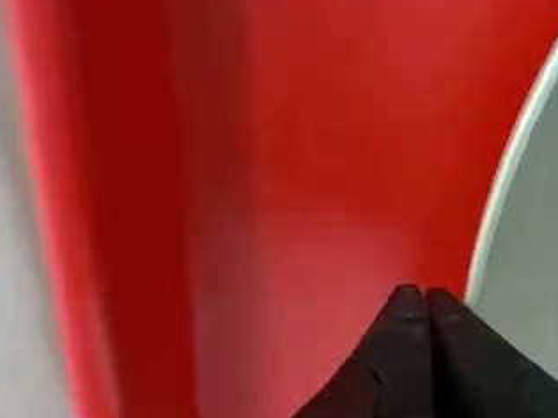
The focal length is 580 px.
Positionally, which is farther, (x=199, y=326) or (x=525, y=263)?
(x=199, y=326)

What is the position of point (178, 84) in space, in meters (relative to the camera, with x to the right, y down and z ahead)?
(-0.020, -0.025, 0.121)

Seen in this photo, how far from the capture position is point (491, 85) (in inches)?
4.64

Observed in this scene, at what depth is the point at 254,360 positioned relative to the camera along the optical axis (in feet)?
0.449

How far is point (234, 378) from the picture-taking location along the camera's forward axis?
0.450ft

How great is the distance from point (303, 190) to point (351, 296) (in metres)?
0.028

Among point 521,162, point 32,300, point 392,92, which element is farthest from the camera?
point 32,300

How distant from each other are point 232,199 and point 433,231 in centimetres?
4.5

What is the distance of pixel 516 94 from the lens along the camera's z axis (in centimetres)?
11.8

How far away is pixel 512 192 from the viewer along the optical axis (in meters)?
0.100

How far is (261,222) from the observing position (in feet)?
0.418

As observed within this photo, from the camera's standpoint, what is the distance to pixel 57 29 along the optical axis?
10.5 cm

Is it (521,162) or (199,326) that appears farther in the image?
(199,326)

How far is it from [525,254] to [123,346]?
8.2 cm

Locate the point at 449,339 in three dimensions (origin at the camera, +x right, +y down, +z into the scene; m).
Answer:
(0.024, 0.018, 0.079)

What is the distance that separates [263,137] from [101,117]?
3.1 centimetres

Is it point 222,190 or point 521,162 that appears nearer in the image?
point 521,162

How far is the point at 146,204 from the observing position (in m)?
0.123

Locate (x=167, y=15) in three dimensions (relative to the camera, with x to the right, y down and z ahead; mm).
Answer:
(-21, -38, 117)

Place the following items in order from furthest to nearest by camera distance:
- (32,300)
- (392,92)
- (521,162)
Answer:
(32,300) > (392,92) > (521,162)

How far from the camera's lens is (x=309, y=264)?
130 millimetres

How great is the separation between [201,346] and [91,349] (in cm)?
2.5
